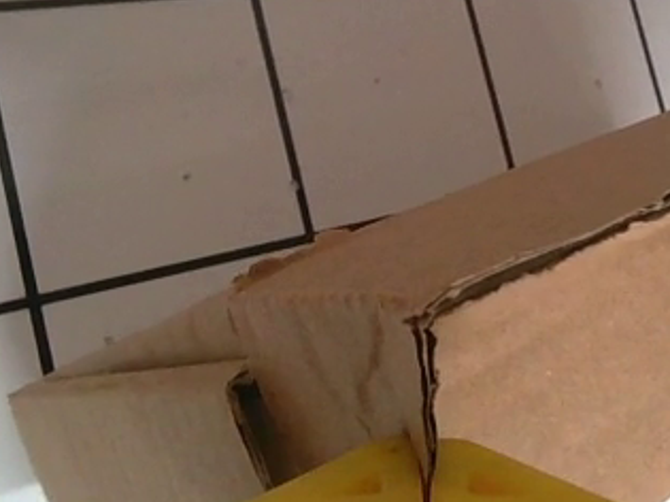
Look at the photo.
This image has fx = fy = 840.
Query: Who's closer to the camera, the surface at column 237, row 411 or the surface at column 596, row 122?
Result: the surface at column 237, row 411
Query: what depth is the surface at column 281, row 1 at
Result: 13.0 inches
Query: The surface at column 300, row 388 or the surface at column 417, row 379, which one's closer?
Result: the surface at column 417, row 379
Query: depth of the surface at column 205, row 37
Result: 12.4 inches
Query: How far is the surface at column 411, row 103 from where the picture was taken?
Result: 13.7 inches
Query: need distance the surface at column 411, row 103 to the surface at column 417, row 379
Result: 10.9 inches
